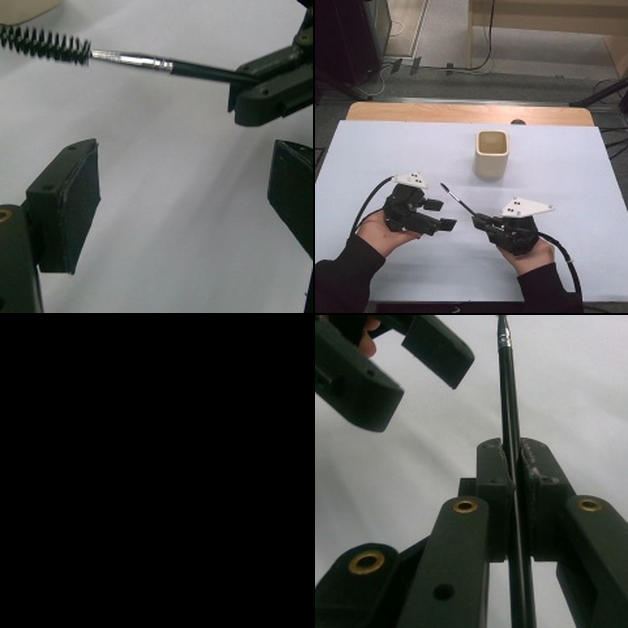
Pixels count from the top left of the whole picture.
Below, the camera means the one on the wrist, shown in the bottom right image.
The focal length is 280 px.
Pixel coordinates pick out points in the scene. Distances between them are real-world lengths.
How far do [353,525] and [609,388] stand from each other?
24.4cm

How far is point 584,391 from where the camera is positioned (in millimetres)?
249

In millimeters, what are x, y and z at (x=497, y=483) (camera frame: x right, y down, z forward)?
(7, 4, 82)

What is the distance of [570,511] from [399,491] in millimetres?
184

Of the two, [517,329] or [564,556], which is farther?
[517,329]

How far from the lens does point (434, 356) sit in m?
0.157

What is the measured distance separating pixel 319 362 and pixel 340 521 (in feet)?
0.540

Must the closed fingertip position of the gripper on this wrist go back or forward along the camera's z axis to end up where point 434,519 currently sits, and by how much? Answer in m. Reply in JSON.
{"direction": "forward", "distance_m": 0.097}

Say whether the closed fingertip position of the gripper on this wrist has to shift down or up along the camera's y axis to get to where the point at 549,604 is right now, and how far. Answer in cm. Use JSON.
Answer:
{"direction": "down", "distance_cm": 6.4}

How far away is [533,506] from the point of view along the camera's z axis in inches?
3.19

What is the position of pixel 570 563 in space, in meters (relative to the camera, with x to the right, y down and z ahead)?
(0.026, 0.024, 0.073)

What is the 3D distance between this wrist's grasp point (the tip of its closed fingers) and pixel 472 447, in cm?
13.7

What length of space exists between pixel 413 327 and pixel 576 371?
17.9 centimetres

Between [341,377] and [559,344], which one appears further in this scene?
[559,344]

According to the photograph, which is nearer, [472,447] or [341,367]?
[341,367]

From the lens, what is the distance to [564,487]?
7.8 cm

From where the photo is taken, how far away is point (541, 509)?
3.14 inches

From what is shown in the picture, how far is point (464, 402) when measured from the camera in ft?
0.940

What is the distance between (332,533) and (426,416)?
13.7 cm

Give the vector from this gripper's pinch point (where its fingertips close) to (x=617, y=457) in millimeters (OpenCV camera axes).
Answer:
(88, -18, 85)

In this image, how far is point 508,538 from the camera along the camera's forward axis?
89 millimetres

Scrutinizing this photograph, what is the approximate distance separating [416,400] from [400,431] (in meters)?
0.048

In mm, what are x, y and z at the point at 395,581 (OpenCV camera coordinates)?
(-15, 22, 58)

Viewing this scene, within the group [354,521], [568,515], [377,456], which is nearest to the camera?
[568,515]

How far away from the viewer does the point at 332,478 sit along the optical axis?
0.883 feet

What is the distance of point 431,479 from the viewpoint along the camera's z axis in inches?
9.18

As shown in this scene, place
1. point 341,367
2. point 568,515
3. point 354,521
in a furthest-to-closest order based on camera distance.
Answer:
point 354,521
point 341,367
point 568,515
